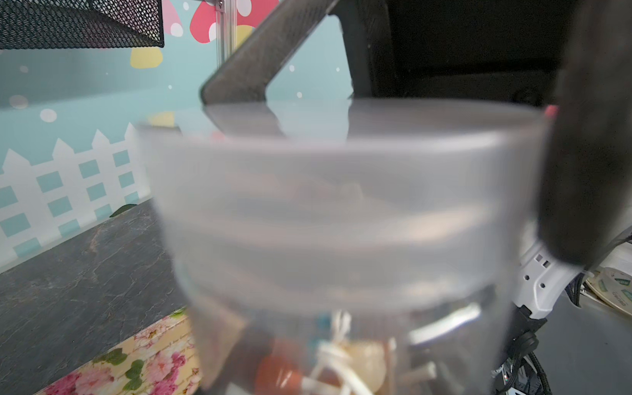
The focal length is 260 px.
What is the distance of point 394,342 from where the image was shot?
8.3cm

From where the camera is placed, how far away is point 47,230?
1.737ft

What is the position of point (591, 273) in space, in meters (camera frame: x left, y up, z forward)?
(-0.688, -0.178, 0.588)

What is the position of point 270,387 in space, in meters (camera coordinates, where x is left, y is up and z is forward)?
(0.012, -0.048, 0.073)

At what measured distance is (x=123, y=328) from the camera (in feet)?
1.337

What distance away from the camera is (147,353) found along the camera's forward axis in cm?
37.9

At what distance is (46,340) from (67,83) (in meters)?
0.381

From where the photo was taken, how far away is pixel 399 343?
8.4 cm

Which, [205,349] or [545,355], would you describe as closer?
[205,349]

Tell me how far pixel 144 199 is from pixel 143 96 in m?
0.234

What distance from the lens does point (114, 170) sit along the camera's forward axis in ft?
1.967

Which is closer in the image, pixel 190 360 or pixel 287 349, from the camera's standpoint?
pixel 287 349

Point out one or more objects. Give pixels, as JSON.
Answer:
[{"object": "translucent lid", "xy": [342, 187]}]

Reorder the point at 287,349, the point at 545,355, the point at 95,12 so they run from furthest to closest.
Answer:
1. the point at 545,355
2. the point at 95,12
3. the point at 287,349

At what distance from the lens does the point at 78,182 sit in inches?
21.50

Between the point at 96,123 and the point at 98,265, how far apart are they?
255mm

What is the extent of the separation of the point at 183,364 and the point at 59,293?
0.776 feet

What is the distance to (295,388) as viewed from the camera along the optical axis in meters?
0.072
